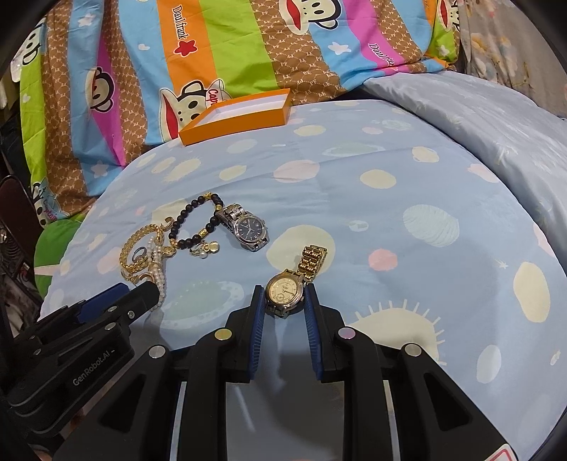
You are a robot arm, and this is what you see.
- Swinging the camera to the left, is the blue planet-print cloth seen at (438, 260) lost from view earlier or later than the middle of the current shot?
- Earlier
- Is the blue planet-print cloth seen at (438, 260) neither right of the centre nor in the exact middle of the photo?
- No
